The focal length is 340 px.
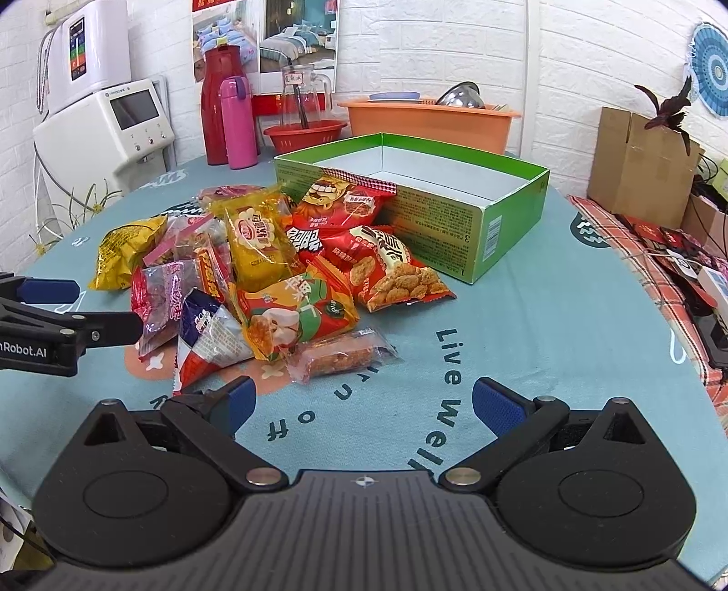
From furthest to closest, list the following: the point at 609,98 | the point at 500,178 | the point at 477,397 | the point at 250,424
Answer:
the point at 609,98 > the point at 500,178 > the point at 250,424 > the point at 477,397

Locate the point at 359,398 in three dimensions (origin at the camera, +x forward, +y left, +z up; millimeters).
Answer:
(188, 5, -58)

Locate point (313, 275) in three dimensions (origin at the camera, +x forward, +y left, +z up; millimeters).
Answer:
(233, 37, 15)

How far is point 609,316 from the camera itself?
0.24 m

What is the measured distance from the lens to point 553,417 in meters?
0.07

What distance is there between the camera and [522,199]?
29.7 cm

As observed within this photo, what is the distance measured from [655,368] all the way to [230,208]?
0.37 meters

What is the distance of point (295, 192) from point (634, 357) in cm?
38.8

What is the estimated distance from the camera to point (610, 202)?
62.6 centimetres

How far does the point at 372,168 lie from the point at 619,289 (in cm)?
40.3

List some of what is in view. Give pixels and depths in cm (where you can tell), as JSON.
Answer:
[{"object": "red chip bag", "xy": [336, 200], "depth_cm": 29.8}, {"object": "clear-wrapped orange bar", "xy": [341, 355]}]

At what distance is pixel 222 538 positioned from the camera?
3.8 cm

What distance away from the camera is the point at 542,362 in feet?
0.67

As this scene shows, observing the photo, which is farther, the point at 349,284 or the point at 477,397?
the point at 349,284

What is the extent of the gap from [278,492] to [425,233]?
257 mm

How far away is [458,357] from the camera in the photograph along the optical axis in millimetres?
212

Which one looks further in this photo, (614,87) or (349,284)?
(614,87)

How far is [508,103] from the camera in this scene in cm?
66.0
